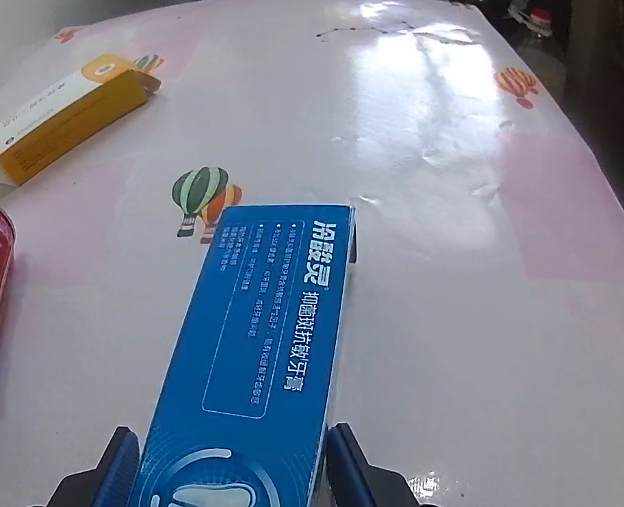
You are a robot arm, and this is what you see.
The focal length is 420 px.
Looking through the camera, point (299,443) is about 3.6 inches away.
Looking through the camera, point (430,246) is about 6.3 inches away.
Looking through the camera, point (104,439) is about 4.6 inches away.
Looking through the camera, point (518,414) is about 4.5 inches away.
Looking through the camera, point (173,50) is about 13.6 inches away.
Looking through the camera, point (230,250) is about 5.3 inches away.
